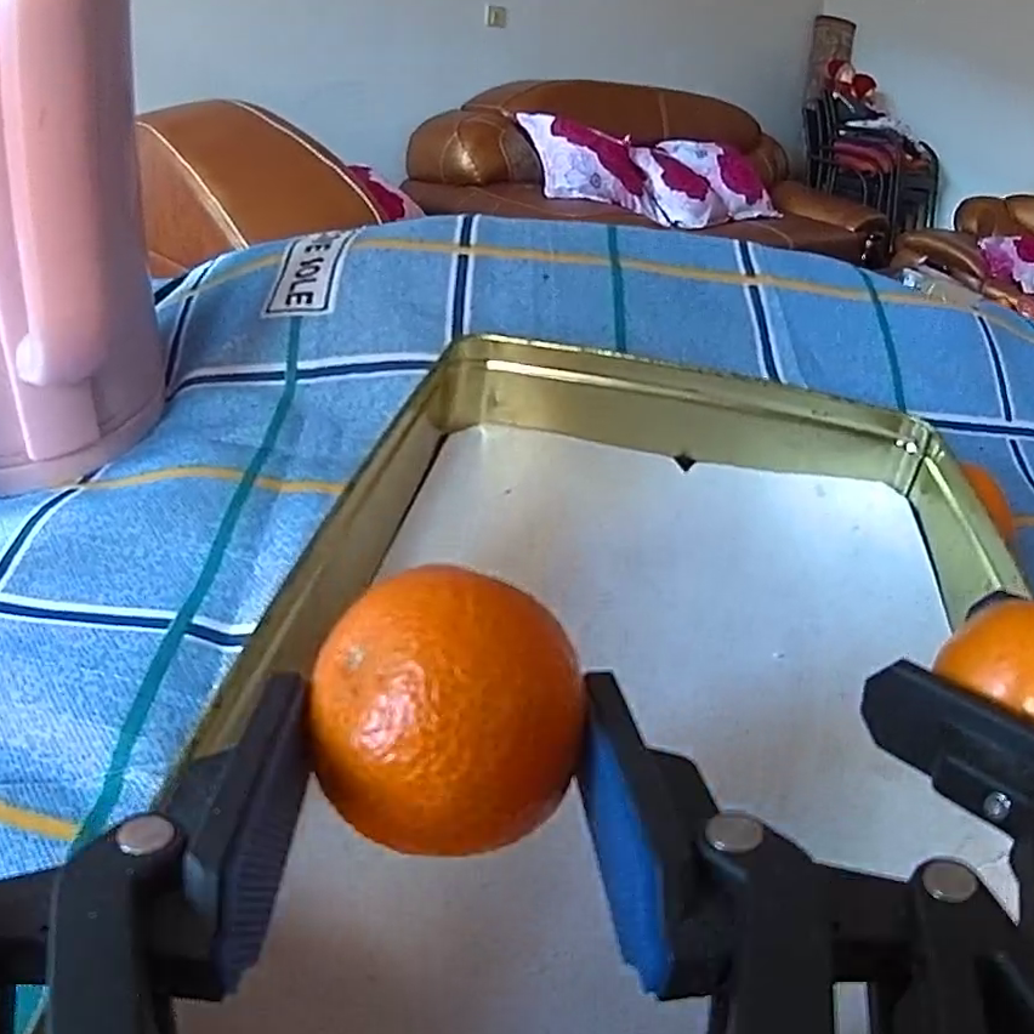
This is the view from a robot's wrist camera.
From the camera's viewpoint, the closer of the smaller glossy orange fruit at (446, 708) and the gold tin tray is the smaller glossy orange fruit.
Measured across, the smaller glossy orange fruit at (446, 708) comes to 4.0 cm.
